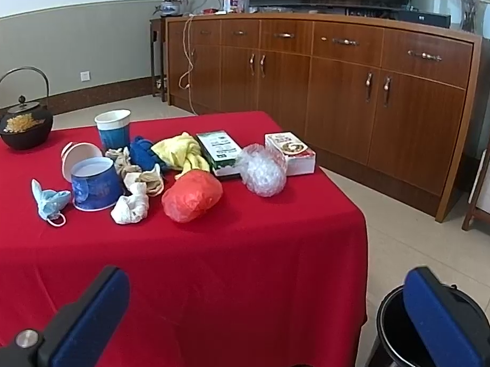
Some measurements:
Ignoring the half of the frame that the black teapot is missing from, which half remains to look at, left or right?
left

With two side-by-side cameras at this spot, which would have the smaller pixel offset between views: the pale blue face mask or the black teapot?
the black teapot

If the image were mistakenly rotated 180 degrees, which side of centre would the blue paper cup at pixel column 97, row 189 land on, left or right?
right

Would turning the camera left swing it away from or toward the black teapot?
toward

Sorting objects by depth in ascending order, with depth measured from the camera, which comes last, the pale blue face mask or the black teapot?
the black teapot

